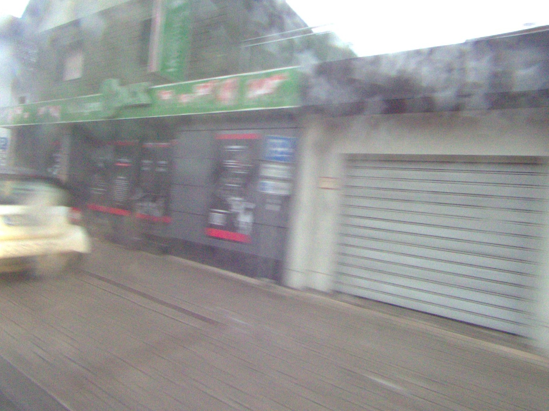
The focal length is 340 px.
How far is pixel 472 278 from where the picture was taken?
4873 mm

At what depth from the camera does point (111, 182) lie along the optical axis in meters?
10.1

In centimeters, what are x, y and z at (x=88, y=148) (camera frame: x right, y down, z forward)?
(-570, -169, 1061)

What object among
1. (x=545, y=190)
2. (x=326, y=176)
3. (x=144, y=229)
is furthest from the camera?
(x=144, y=229)

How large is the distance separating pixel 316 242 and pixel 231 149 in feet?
8.07

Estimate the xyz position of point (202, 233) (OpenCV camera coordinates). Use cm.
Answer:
(-149, 55, 705)

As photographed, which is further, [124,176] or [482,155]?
[124,176]

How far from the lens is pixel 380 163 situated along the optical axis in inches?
226

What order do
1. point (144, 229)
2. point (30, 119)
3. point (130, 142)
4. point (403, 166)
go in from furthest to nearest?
1. point (30, 119)
2. point (130, 142)
3. point (144, 229)
4. point (403, 166)

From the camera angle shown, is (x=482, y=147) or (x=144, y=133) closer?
(x=482, y=147)

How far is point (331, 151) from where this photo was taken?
19.5 feet

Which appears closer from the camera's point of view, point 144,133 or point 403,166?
point 403,166

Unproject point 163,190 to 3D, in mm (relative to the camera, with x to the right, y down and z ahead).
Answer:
(-2842, -373, 8817)

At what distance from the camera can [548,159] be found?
4416 mm

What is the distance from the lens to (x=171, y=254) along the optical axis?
741cm

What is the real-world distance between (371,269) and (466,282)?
4.70 ft

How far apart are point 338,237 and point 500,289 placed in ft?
8.24

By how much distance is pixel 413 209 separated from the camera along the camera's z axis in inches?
212

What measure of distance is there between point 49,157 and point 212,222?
9146 mm

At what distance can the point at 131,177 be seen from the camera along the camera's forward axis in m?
9.51

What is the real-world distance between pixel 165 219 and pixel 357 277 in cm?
515

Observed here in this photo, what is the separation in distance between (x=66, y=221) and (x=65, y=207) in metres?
0.20

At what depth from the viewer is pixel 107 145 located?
1031cm
